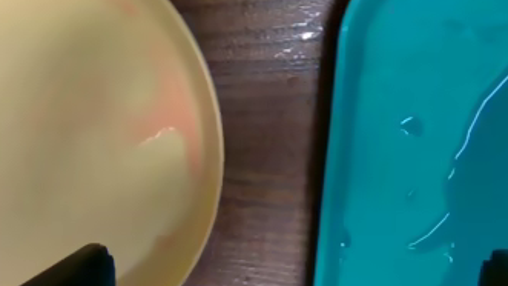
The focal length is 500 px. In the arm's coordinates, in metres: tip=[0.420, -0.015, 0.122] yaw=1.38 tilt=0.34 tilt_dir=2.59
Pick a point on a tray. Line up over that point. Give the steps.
Tray: at (396, 279)
Where the gripper would land: (261, 132)
Error right in the image ≈ 0.064 m
Error up in the image ≈ -0.072 m
Image right, in the arm's axes = (cos(yaw), sin(yaw)) = (cos(1.38), sin(1.38)) = (0.190, 0.982)
Image up, in the arm's axes = (-sin(yaw), cos(yaw)) = (-0.982, 0.190)
Move = error right * image right + error up * image up = 0.064 * (0.190, 0.982) + (-0.072) * (-0.982, 0.190) = (0.083, 0.049) m
Target = tip + move = (0.420, -0.015) + (0.083, 0.049) = (0.503, 0.034) m
Length of the move = sqrt(0.083^2 + 0.049^2) = 0.096 m
Already lined up (within 0.02 m)? 0.096 >= 0.02, so no
